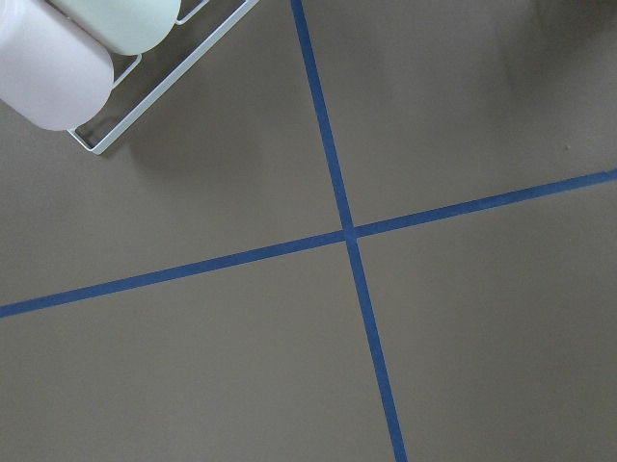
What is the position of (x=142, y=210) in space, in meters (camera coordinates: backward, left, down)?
(-0.401, 0.149, -0.021)

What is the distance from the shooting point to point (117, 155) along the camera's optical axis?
403mm

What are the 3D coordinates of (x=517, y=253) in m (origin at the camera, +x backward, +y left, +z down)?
(-0.392, -0.182, 0.017)

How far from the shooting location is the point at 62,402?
394mm

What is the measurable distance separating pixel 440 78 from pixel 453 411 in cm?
29.3

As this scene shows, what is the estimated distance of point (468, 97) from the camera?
39.9 cm

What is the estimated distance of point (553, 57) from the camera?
39.9cm

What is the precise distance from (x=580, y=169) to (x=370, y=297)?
0.217 meters

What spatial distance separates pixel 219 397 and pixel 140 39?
292 mm

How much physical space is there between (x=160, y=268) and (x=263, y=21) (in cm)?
24.1

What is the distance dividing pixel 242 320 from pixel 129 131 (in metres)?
0.198

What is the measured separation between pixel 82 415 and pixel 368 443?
0.252 metres

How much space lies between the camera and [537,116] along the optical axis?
0.397 m

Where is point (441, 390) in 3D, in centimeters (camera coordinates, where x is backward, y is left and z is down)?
(-38.8, -11.4, 13.6)

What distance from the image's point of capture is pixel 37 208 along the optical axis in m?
0.402

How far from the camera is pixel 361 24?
0.404 metres

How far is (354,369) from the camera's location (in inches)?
15.37

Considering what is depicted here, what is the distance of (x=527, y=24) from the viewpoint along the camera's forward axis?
40.1 cm
